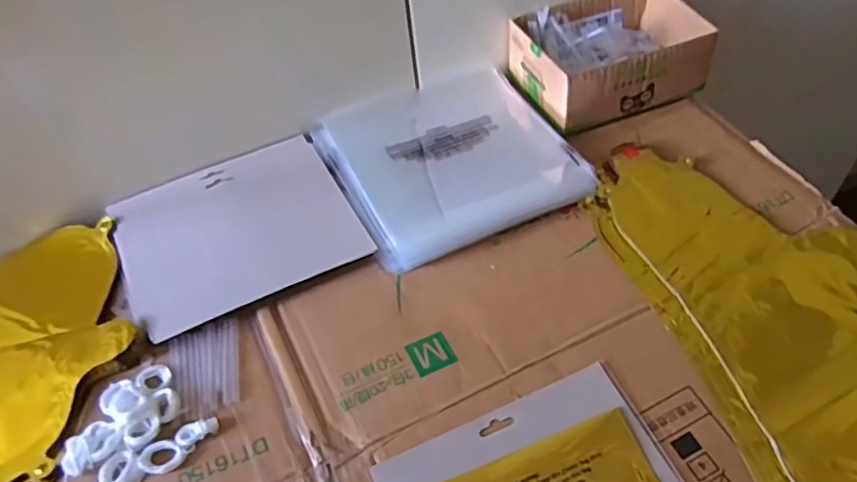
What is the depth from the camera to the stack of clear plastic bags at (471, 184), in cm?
63.2
